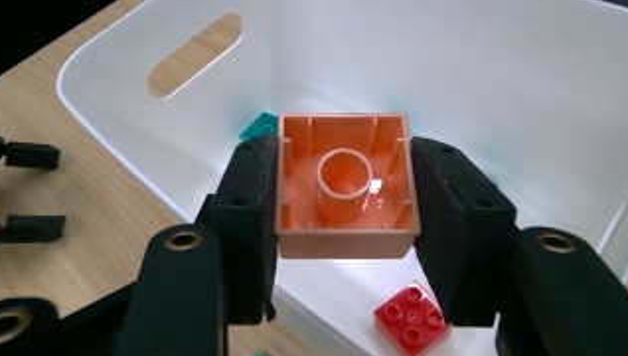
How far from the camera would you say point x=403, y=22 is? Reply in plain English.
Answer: 261 millimetres or so.
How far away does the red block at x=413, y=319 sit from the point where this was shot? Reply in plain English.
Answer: It's 244 millimetres away.
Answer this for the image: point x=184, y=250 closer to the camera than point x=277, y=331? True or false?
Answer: true
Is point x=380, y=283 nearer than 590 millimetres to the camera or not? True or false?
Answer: true
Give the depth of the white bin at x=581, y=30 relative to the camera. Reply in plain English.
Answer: Roughly 195 millimetres.
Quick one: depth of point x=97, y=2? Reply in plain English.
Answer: That's 736 millimetres.
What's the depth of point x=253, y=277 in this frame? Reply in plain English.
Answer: Approximately 79 millimetres.
